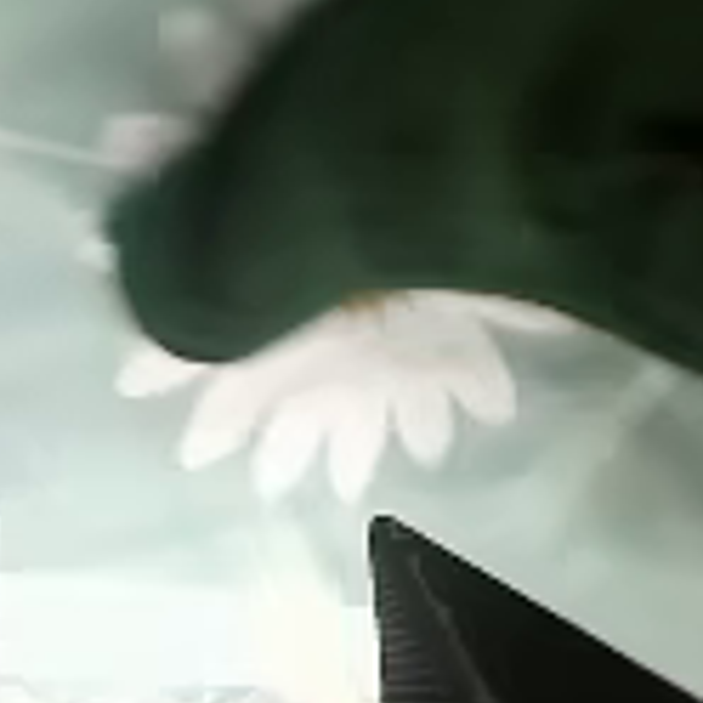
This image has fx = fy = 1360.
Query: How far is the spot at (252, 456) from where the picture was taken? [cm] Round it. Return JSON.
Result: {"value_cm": 28}
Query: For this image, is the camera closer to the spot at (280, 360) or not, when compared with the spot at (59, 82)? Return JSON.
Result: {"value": false}
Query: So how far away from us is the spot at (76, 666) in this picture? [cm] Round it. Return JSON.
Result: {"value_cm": 28}
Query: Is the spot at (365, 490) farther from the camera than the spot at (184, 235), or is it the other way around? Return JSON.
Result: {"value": "spot at (365, 490)"}
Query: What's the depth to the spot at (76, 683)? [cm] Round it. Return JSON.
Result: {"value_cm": 28}
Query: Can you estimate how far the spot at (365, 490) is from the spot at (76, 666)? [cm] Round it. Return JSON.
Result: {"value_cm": 7}
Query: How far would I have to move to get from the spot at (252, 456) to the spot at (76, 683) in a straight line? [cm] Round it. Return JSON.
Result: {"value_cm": 6}
